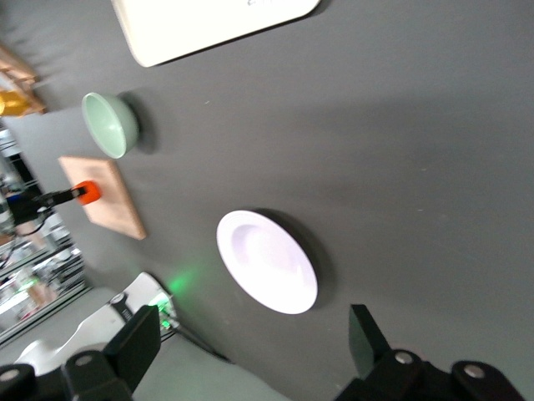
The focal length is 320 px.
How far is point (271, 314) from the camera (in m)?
0.71
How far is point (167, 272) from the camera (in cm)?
95.1
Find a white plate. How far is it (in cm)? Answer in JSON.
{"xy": [264, 259], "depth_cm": 60.9}
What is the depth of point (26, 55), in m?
0.84
